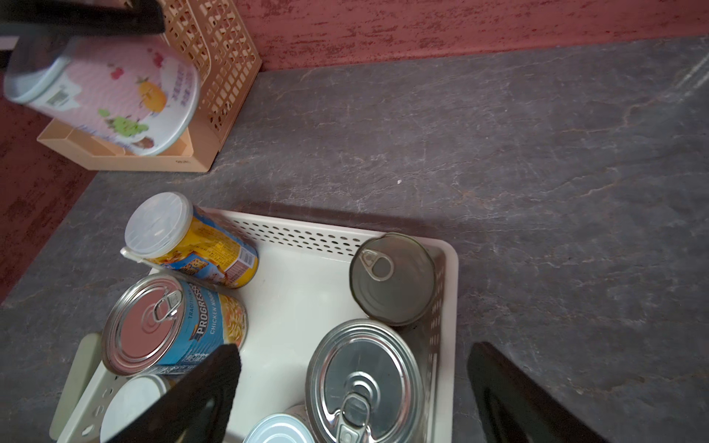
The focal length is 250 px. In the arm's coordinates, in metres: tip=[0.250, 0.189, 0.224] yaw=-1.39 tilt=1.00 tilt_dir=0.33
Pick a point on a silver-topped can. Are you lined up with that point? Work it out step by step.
Silver-topped can: at (365, 394)
Going straight down, the gripper lands at: (382, 364)
Error right in the picture ≈ -0.013 m
Error up in the picture ≈ -0.018 m
Picture right, in the arm's axes = (cos(yaw), sin(yaw)) = (cos(-1.39), sin(-1.39)) = (0.180, -0.984)
Picture up, in the arm's axes = (-sin(yaw), cos(yaw)) = (0.984, 0.180)
Move = error right · picture right + error up · picture up = -0.013 · (0.180, -0.984) + (-0.018) · (0.984, 0.180) = (-0.020, 0.010) m
Goal = tip + move = (0.250, 0.189) + (-0.020, 0.010) = (0.230, 0.199) m
Distance to move = √((-0.020)² + 0.010²) = 0.022 m
Lined up (within 0.02 m)? 0.022 ≥ 0.02, so no
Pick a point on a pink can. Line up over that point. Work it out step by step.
Pink can: at (119, 86)
Going straight down, the gripper lands at: (382, 364)
Error right in the picture ≈ -0.123 m
Error up in the picture ≈ 0.123 m
Picture right, in the arm's axes = (cos(yaw), sin(yaw)) = (cos(-1.39), sin(-1.39)) = (0.180, -0.984)
Picture up, in the arm's axes = (-sin(yaw), cos(yaw)) = (0.984, 0.180)
Move = error right · picture right + error up · picture up = -0.123 · (0.180, -0.984) + 0.123 · (0.984, 0.180) = (0.099, 0.143) m
Goal = tip + move = (0.250, 0.189) + (0.099, 0.143) = (0.349, 0.332) m
Distance to move = √(0.099² + 0.143²) = 0.174 m
Already lined up (within 0.02 m)? 0.174 ≥ 0.02, so no
